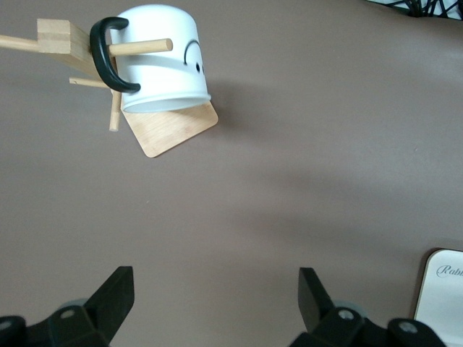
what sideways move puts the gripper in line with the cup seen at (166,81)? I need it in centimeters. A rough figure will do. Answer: left: 5
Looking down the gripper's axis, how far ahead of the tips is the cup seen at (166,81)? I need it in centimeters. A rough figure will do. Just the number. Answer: 11
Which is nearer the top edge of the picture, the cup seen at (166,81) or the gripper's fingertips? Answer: the cup seen at (166,81)
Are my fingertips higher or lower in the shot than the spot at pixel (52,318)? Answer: higher
